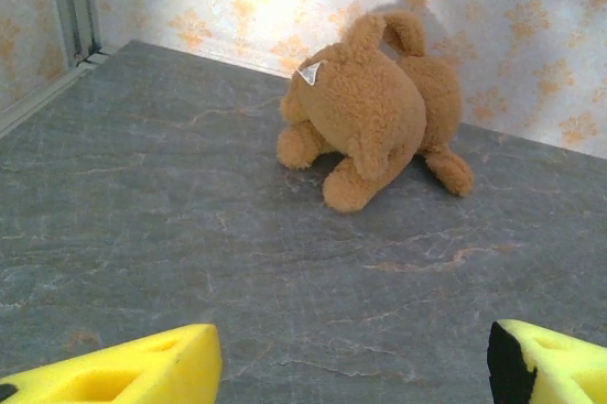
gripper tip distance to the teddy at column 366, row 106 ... 29.7 cm.
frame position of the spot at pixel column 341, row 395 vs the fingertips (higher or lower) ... Lower.
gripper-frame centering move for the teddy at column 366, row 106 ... Right 1.1 cm, then down 2.9 cm.
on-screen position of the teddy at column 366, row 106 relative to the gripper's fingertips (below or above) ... Above.
